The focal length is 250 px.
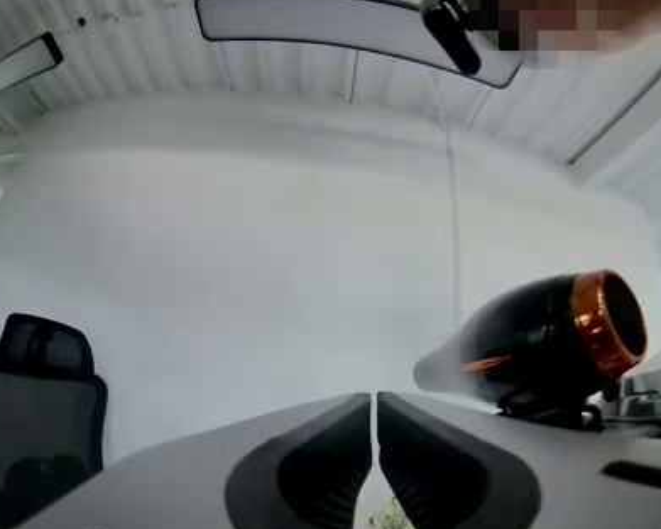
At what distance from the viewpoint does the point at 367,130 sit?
1.217 m

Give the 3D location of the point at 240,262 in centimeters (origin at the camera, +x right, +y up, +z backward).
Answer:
(-33.4, 0.8, -95.1)

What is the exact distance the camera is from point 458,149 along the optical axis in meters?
1.197

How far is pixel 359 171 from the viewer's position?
1.116 meters

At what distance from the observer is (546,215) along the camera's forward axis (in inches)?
42.06

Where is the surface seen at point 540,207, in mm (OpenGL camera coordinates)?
(1119, 334, -1087)

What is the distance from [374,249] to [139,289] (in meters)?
0.932

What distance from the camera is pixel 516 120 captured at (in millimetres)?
1128

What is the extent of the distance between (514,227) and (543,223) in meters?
0.224

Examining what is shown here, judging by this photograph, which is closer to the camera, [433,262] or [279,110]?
[433,262]

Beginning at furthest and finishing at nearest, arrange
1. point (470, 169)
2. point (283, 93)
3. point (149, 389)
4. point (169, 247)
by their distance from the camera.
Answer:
point (283, 93), point (470, 169), point (169, 247), point (149, 389)

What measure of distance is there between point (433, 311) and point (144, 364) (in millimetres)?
1070

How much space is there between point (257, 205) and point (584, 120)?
72.65 inches

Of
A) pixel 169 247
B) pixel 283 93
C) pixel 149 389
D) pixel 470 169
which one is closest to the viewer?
pixel 149 389

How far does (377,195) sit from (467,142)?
685 millimetres

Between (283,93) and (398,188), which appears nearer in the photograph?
(398,188)

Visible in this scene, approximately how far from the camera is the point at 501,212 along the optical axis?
1.059 metres

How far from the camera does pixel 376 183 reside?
1.093 metres

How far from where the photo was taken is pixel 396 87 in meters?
1.169

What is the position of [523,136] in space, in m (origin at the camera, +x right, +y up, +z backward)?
(1.138, 0.817, -1.199)

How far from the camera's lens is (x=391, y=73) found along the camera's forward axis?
3.640ft

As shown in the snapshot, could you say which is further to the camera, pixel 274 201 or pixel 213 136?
pixel 213 136

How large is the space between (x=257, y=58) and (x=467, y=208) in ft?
4.359
